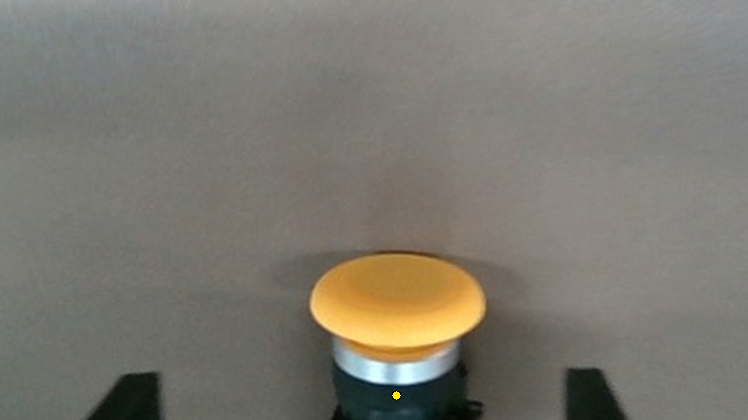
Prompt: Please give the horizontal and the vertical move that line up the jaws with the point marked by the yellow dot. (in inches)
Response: right: 0.3, down: 0.1

